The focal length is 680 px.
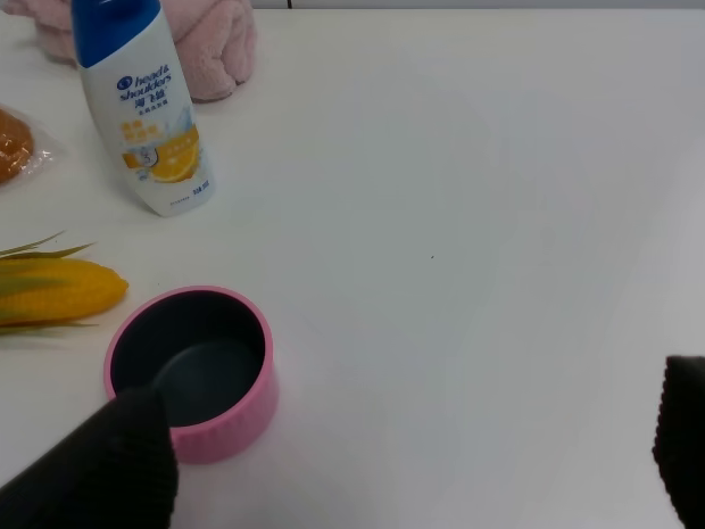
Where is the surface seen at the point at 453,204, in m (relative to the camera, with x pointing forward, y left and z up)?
(0.496, -0.073, 0.044)

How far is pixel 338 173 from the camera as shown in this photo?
519mm

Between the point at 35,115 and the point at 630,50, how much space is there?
0.507 metres

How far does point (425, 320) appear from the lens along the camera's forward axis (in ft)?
1.419

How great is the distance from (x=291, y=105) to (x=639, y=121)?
0.915 ft

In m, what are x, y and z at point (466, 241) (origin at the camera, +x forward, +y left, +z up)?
(0.473, -0.079, 0.016)

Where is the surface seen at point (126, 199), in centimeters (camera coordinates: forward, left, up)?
(50.5, 16.6, 4.8)

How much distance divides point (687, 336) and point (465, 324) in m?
0.133

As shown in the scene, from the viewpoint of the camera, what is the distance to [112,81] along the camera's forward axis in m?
0.401

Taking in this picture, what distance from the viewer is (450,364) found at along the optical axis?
412mm

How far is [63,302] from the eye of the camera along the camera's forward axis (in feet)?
1.386

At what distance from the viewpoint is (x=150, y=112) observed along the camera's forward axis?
1.393 feet

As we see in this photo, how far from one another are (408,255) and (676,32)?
35.7 cm

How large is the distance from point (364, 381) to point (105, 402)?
0.153 meters

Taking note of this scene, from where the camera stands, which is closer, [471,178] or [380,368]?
[380,368]

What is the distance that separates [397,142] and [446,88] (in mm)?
80

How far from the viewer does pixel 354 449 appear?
1.244 feet

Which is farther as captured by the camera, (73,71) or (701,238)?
(73,71)

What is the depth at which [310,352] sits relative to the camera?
42.0 cm

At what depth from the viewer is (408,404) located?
1.299 feet
